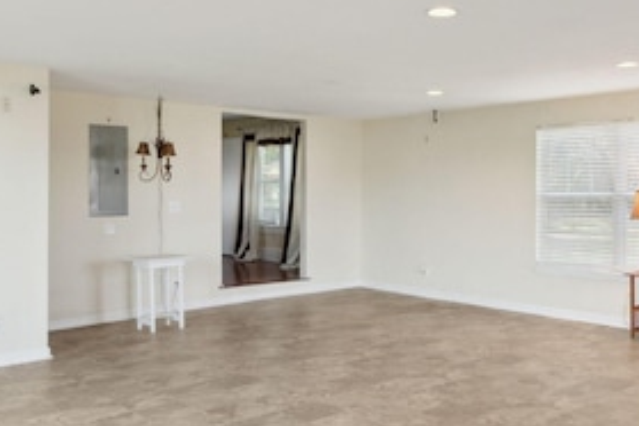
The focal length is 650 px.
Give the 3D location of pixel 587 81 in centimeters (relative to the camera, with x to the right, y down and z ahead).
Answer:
(250, -122, 564)

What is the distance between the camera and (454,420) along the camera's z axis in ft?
13.2

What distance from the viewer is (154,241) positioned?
8.02 m

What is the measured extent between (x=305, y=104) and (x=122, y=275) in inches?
112

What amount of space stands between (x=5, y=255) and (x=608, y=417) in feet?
15.8

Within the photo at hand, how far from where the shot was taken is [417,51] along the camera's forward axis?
4605 mm

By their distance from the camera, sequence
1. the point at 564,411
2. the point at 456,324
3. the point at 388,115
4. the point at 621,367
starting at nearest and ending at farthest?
the point at 564,411 < the point at 621,367 < the point at 456,324 < the point at 388,115

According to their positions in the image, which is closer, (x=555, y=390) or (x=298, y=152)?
(x=555, y=390)

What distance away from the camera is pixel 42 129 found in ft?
19.2

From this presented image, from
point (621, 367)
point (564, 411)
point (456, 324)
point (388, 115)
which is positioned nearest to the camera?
point (564, 411)

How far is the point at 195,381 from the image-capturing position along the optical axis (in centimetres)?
517

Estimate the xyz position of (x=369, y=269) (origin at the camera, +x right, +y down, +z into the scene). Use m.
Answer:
(0.80, 0.82, 9.55)

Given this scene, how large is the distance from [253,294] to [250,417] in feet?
14.9

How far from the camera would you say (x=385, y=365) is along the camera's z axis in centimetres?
537

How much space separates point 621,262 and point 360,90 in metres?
3.24

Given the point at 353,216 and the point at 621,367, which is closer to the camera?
the point at 621,367

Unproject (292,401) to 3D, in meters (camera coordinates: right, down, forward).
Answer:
(-0.15, 1.28, 4.54)

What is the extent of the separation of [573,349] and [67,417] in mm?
3996

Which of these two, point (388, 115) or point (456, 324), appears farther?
point (388, 115)

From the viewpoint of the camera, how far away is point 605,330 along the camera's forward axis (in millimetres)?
6254

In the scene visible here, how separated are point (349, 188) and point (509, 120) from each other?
287cm

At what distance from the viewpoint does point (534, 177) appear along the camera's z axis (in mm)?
7153

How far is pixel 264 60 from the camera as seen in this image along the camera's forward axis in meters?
5.22
